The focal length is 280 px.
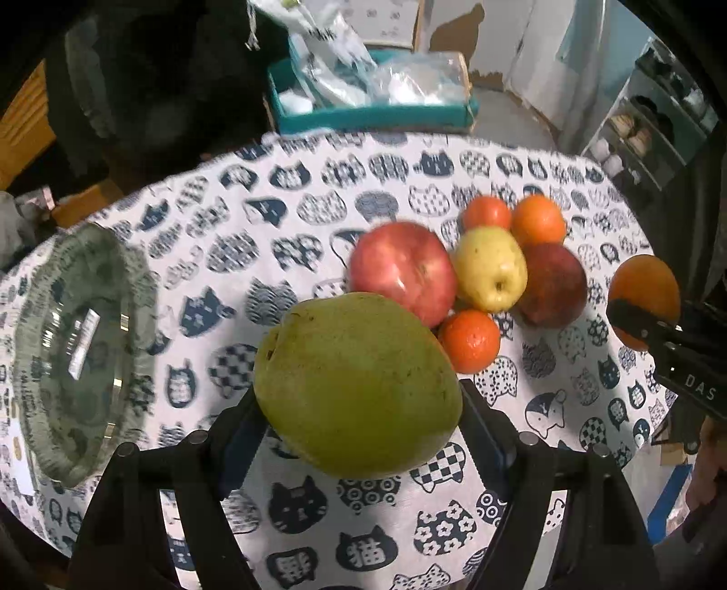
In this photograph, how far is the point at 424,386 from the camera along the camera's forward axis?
3.06 inches

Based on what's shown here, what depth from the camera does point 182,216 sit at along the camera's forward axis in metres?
0.209

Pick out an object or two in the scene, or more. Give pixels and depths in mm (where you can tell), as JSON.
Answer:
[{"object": "yellow apple", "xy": [491, 268], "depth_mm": 162}, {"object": "large green pear", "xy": [357, 386], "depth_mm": 72}, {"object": "small mandarin", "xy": [470, 341], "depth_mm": 166}, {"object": "glass plate", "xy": [113, 263]}, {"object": "table", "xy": [282, 236], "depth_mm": 214}, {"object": "orange", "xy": [539, 220], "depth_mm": 209}]

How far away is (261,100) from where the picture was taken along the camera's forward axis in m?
0.427

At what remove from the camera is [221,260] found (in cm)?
18.6

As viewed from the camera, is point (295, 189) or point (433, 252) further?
point (295, 189)

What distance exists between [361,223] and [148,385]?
22.3 cm

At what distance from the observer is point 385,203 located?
24.3 centimetres

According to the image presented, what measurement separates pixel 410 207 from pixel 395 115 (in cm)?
23.0

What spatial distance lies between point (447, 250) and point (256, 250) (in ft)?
0.528

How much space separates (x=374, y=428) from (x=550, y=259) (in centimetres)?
19.0

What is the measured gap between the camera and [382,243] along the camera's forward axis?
0.509 ft

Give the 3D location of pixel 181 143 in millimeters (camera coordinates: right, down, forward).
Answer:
(-399, -364, 446)

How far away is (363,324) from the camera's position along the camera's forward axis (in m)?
0.079

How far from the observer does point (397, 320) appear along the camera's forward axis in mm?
85

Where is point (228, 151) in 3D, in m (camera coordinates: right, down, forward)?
(-0.353, -0.411, 0.598)

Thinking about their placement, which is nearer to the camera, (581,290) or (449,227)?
(581,290)
